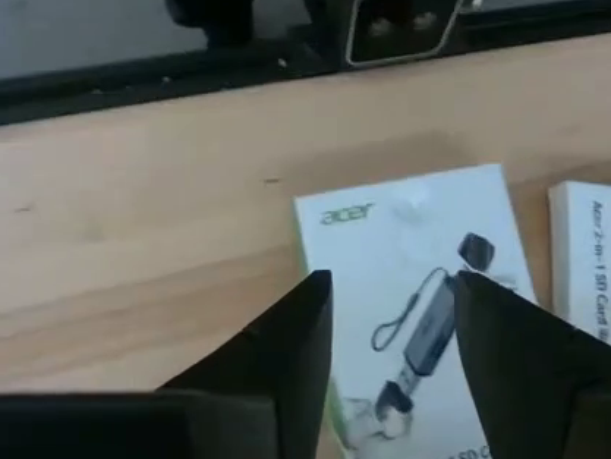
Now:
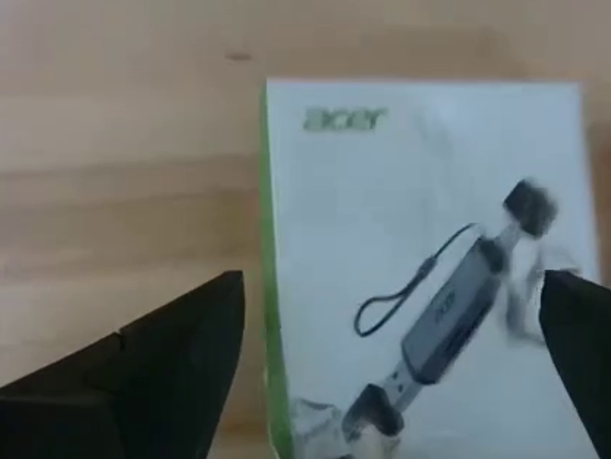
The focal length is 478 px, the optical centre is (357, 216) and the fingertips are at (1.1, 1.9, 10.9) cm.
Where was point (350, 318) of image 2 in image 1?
[368, 340]
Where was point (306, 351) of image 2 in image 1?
[344, 365]
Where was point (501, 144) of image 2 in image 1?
[451, 212]
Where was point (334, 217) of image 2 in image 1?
[349, 277]
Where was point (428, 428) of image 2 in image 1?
[429, 405]
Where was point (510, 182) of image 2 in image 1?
[460, 237]
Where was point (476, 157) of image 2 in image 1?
[436, 223]
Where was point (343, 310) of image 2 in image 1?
[363, 335]
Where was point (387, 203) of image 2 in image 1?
[381, 262]
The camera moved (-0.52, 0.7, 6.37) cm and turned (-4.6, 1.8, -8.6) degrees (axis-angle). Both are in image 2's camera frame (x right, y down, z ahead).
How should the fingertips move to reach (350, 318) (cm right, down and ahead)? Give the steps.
Match in image 1: (368, 340)
Lens distortion: small
Without the rotation = (368, 340) rotated by (4.6, -1.8, 8.6) degrees = (337, 299)
Disparity in y = 299 - 318 = -19 px
Pixels from centre = 299 - 216 = 83 px
Depth = (focal length * move down - pixels from centre * move ahead) / disparity = (478 * 0.7 - 83 * 6.37) / (-19) = (334.6 - 528.71) / (-19) = -194.11 / (-19) = 10.2 cm
Right of the camera = (x - centre x) * depth / focal length = (350 - 357) * 10.2 / 478 = -0.1 cm
Down from the camera = (y - centre y) * depth / focal length = (318 - 216) * 10.2 / 478 = 2.2 cm
From the fingertips = (right, down, depth) - fingertips = (-0.1, 2.2, 10.2) - (1.1, 1.9, 10.9) = (-1.2, 0.3, -0.7) cm
If I closed now, would that point be between the fingertips? yes
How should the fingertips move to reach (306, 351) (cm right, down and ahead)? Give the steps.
Match in image 1: (344, 365)
Lens distortion: small
Without the rotation = (344, 365) rotated by (4.6, -1.8, 8.6) degrees = (311, 320)
Disparity in y = 320 - 351 = -31 px
Pixels from centre = 320 - 216 = 104 px
Depth = (focal length * move down - pixels from centre * move ahead) / disparity = (478 * 0.7 - 104 * 6.37) / (-31) = (334.6 - 662.48) / (-31) = -327.88 / (-31) = 10.6 cm
Right of the camera = (x - centre x) * depth / focal length = (306 - 357) * 10.6 / 478 = -1.1 cm
Down from the camera = (y - centre y) * depth / focal length = (351 - 216) * 10.6 / 478 = 3.0 cm
From the fingertips = (right, down, depth) - fingertips = (-1.1, 3.0, 10.6) - (1.1, 1.9, 10.9) = (-2.2, 1.1, -0.3) cm
If I closed now, would that point be between the fingertips? maybe
